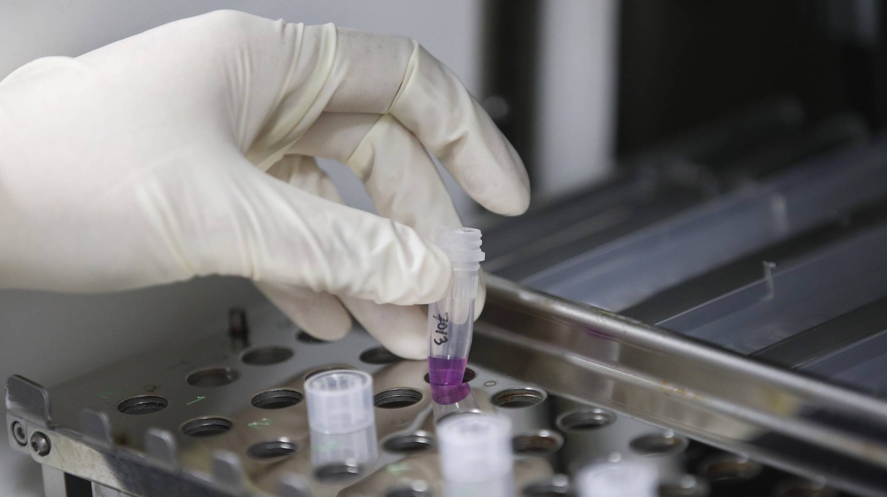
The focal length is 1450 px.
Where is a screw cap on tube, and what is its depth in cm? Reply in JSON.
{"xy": [474, 447], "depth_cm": 28.5}
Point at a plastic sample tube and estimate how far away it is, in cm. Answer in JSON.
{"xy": [453, 305], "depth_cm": 33.4}
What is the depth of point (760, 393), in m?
0.313
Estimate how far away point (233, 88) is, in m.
0.324
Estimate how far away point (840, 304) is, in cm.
37.3
